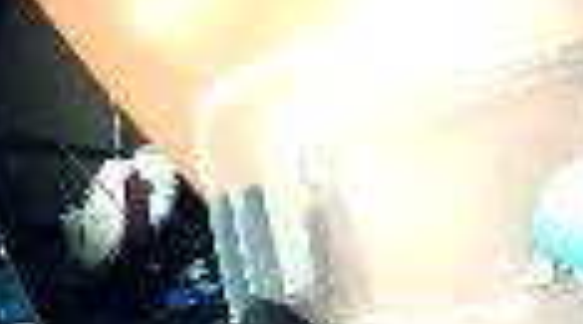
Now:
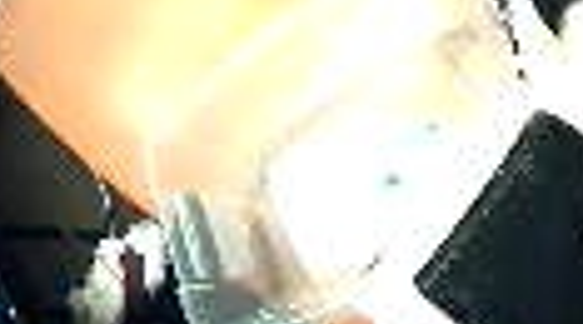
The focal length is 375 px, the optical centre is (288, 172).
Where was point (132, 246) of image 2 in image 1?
[137, 171]
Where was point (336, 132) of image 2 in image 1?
[441, 127]
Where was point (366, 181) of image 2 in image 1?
[467, 201]
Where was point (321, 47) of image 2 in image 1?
[469, 25]
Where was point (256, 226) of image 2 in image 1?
[319, 227]
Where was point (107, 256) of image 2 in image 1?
[109, 179]
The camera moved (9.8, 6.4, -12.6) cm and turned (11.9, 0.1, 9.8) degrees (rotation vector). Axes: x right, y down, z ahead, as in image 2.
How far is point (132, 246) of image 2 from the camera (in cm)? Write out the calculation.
Same point in image 1: (137, 171)
Lens distortion: too large to triangulate
Depth ≈ 136.8 cm
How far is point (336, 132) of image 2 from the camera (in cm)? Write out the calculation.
Same point in image 1: (441, 127)
Lens distortion: too large to triangulate
Depth ≈ 53.3 cm
